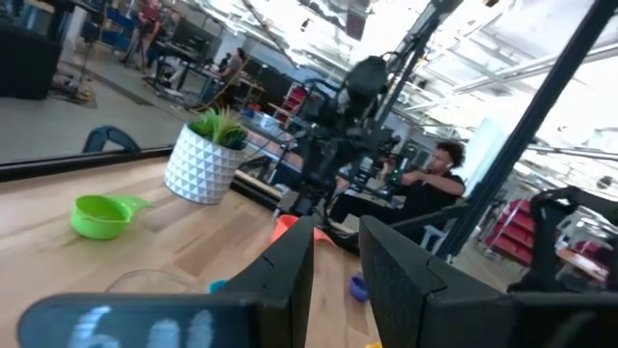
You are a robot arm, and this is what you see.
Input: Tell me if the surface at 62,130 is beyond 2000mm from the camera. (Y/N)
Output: Y
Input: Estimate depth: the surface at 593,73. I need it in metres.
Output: 3.110m
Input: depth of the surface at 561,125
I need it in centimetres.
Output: 408.6cm
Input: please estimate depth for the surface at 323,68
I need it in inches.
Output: 196.6in
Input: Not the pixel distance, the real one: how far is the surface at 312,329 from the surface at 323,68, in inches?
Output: 195.3in
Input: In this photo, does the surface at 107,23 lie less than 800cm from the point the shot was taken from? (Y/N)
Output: Y
